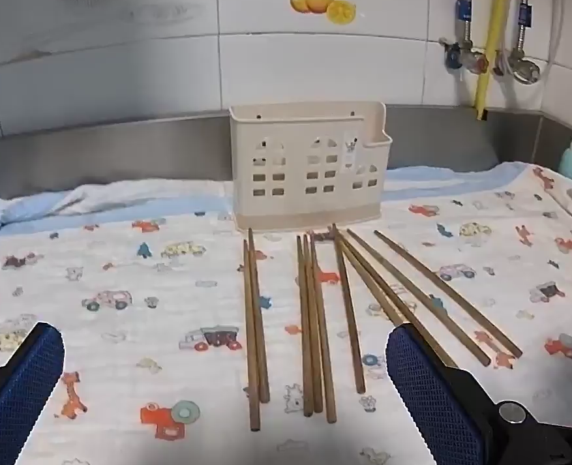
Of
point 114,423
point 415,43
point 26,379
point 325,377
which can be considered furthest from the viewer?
point 415,43

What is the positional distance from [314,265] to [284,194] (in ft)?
0.30

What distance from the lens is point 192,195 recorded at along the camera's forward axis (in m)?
0.54

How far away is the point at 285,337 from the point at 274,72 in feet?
1.21

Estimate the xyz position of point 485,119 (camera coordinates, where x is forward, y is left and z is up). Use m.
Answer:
(0.642, -0.366, 0.194)

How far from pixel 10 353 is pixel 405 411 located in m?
0.34

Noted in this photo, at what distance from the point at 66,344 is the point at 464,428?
1.121 feet

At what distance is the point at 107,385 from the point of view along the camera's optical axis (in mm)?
283

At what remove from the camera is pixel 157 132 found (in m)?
0.51

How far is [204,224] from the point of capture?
49.6 centimetres

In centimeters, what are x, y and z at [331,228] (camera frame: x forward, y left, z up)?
(49.6, -5.7, 0.5)

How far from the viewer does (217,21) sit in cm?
47.6

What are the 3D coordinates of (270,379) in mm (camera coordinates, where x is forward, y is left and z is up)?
(309, 10, -118)

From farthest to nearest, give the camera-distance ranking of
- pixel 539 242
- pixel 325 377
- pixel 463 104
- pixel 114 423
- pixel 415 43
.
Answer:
pixel 463 104
pixel 415 43
pixel 539 242
pixel 325 377
pixel 114 423

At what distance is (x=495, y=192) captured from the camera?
61.1 centimetres

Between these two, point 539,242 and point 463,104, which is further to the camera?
point 463,104

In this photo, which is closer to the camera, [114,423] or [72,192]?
[114,423]

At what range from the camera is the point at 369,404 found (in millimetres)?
291

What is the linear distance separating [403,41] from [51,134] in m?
0.54

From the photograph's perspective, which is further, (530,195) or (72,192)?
(530,195)

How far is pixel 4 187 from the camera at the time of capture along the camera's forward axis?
0.48 m

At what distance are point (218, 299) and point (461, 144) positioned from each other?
0.52 meters

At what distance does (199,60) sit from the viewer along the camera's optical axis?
1.633ft
